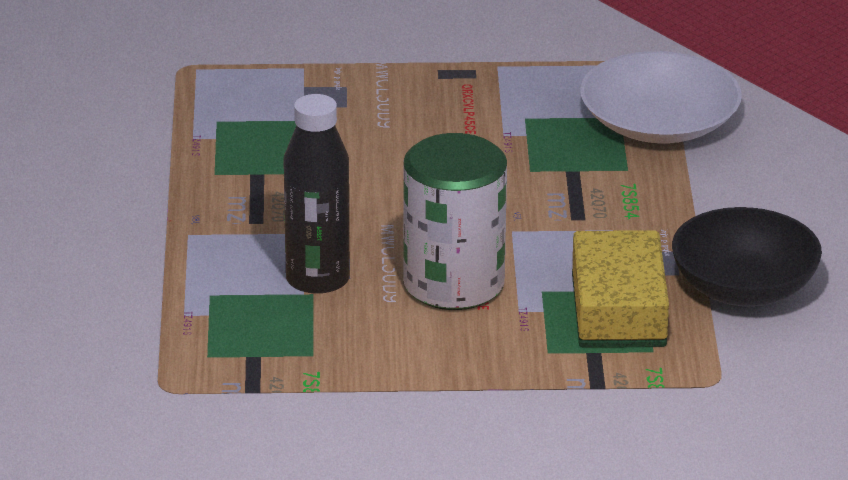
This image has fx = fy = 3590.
1. Using depth, how far is the can near <454, 221> from pixel <315, 249>?
A) 0.53 meters B) 0.11 meters C) 0.05 meters D) 0.24 meters
B
2. Estimate the distance from the camera to pixel <604, 65>.
A) 4.47 meters B) 2.83 meters
B
3. Where along the depth axis is the bowl near <746, 255>, counting from the camera?
A) 12.61 meters B) 5.78 meters C) 2.65 meters D) 27.52 meters
C
4. Please report the distance between the lens and the can near <454, 221>.
A) 1.62 meters B) 6.27 meters C) 2.55 meters D) 4.00 meters
C
5. Which lies at a shorter distance from the camera: pixel <732, 58> or pixel <315, 249>?
A) pixel <315, 249> B) pixel <732, 58>
A
6. Check whether the distance from the camera to the bottle near <316, 199> is below 1 meter.
A) Yes B) No
B
